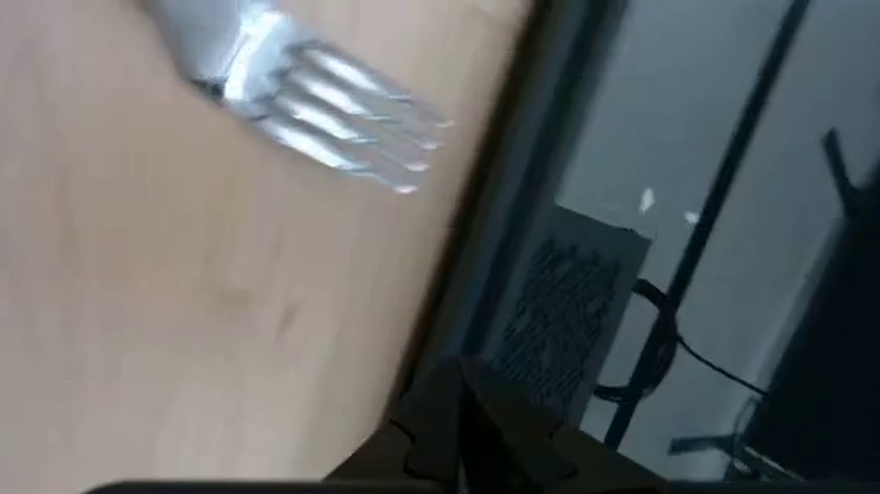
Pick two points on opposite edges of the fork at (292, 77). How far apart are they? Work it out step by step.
Physical size: about 2.6 cm
Edge pixels: (259, 128), (318, 38)
Apparent size = sqrt((318 - 259)^2 + (128 - 38)^2) = 108 px
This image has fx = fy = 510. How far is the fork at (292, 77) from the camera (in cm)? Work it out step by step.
Depth = focal length * physical size / apparent size = 510 * 2.6 / 108 = 12.3 cm
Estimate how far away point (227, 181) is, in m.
0.127
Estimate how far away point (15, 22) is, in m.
0.104
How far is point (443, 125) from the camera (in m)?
0.143
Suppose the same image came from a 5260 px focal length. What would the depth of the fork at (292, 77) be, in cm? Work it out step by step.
Depth = focal length * physical size / apparent size = 5260 * 2.6 / 108 = 126.6 cm
